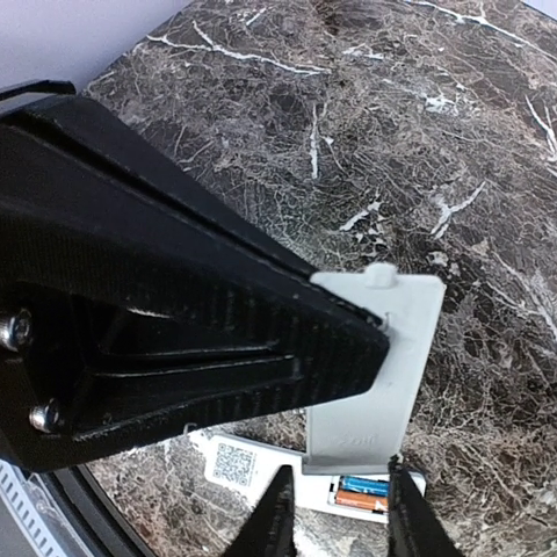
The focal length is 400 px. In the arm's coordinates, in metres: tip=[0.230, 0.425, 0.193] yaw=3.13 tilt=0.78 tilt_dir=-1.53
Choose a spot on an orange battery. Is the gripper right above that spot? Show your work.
Orange battery: at (364, 501)
Where the gripper would land: (340, 481)
Error right in the image ≈ 0.005 m
Error up in the image ≈ -0.042 m
Image right, in the arm's axes = (cos(yaw), sin(yaw)) = (cos(3.13), sin(3.13)) = (-1.000, 0.012)
Image up, in the arm's axes = (-sin(yaw), cos(yaw)) = (-0.012, -1.000)
Move = error right · image right + error up · image up = 0.005 · (-1.000, 0.012) + (-0.042) · (-0.012, -1.000) = (-0.004, 0.042) m
New position = tip + move = (0.230, 0.425) + (-0.004, 0.042) = (0.226, 0.467) m
Distance to move = √((-0.004)² + 0.042²) = 0.042 m
Lined up (within 0.02 m)? 0.042 ≥ 0.02, so no
